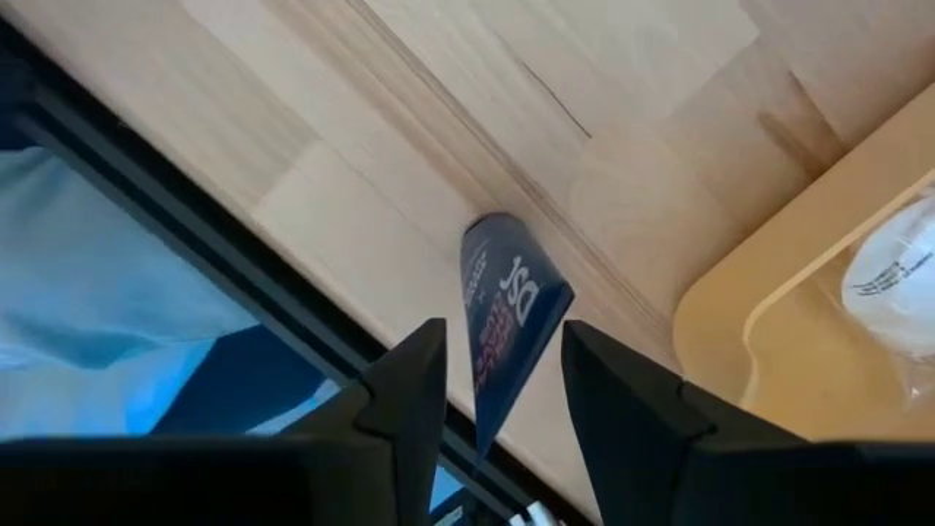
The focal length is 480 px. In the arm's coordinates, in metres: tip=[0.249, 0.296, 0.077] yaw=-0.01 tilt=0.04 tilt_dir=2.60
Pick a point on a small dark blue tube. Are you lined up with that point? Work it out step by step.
Small dark blue tube: at (507, 320)
Spot straight below the gripper: (511, 341)
Error right in the picture ≈ -0.001 m
Error up in the picture ≈ 0.003 m
Picture right, in the arm's axes = (cos(yaw), sin(yaw)) = (cos(-0.01), sin(-0.01)) = (1.000, -0.010)
Picture up, in the arm's axes = (-sin(yaw), cos(yaw)) = (0.010, 1.000)
Move = error right × picture right + error up × picture up = -0.001 × (1.000, -0.010) + 0.003 × (0.010, 1.000) = (-0.001, 0.003) m
Target = tip + move = (0.249, 0.296) + (-0.001, 0.003) = (0.248, 0.299) m
Distance to move = √((-0.001)² + 0.003²) = 0.003 m
Lined up (within 0.02 m)? 0.003 < 0.02, so yes
